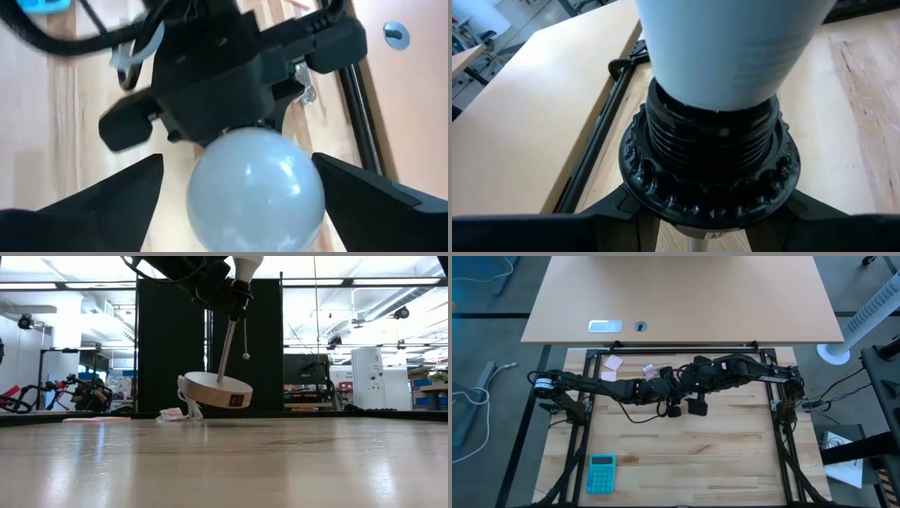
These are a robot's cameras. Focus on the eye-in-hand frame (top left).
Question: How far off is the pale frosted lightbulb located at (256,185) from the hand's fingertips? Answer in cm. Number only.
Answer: 2.4

